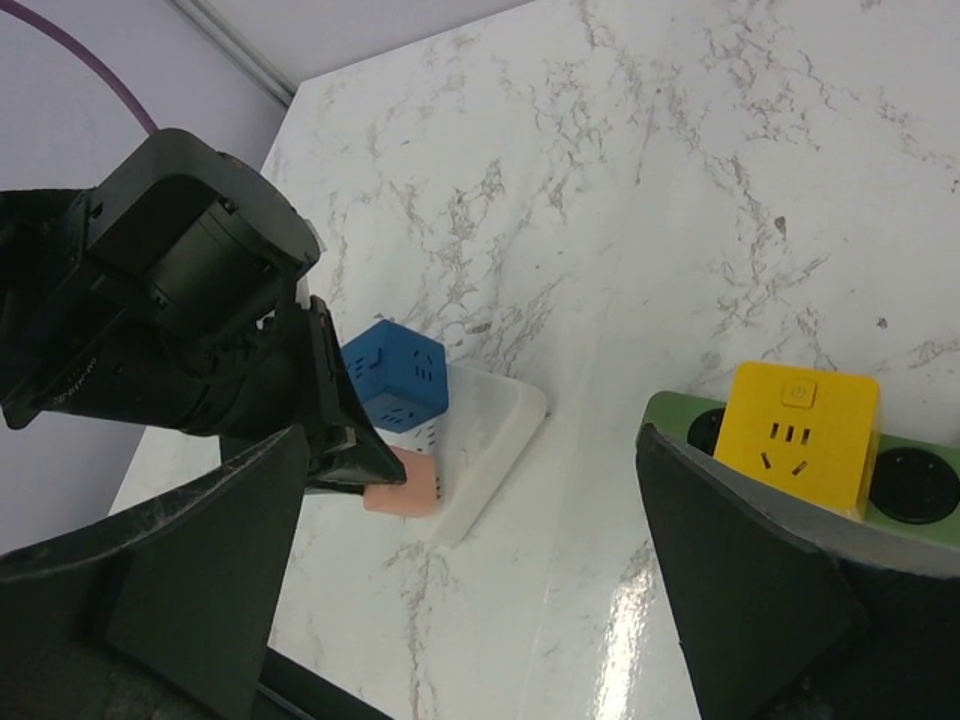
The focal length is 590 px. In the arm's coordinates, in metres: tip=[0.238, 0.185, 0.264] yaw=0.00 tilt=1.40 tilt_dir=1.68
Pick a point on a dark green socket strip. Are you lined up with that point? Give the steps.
Dark green socket strip: pixel (915, 488)
Spot straight below the gripper: (707, 575)
Error right in the picture ≈ 0.109 m
Error up in the picture ≈ 0.025 m
Picture right, in the arm's axes = (cos(yaw), sin(yaw)) = (cos(0.00), sin(0.00)) = (1.000, 0.000)
Picture up, in the arm's axes = (-sin(yaw), cos(yaw)) = (0.000, 1.000)
Move = error right × picture right + error up × picture up = 0.109 × (1.000, 0.000) + 0.025 × (0.000, 1.000) = (0.109, 0.025) m
Target = tip + move = (0.238, 0.185) + (0.109, 0.025) = (0.347, 0.210) m
Length of the move = √(0.109² + 0.025²) = 0.112 m
Lined up (within 0.02 m)? 0.112 ≥ 0.02, so no
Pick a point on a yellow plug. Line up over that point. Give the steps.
Yellow plug: pixel (795, 435)
Spot straight below the gripper: (707, 575)
Error right in the picture ≈ 0.067 m
Error up in the picture ≈ 0.041 m
Picture right, in the arm's axes = (cos(yaw), sin(yaw)) = (cos(0.00), sin(0.00)) = (1.000, 0.000)
Picture up, in the arm's axes = (-sin(yaw), cos(yaw)) = (0.000, 1.000)
Move = error right × picture right + error up × picture up = 0.067 × (1.000, 0.000) + 0.041 × (0.000, 1.000) = (0.067, 0.041) m
Target = tip + move = (0.238, 0.185) + (0.067, 0.041) = (0.305, 0.226) m
Length of the move = √(0.067² + 0.041²) = 0.079 m
Lined up before the move (within 0.02 m)? 0.079 ≥ 0.02, so no
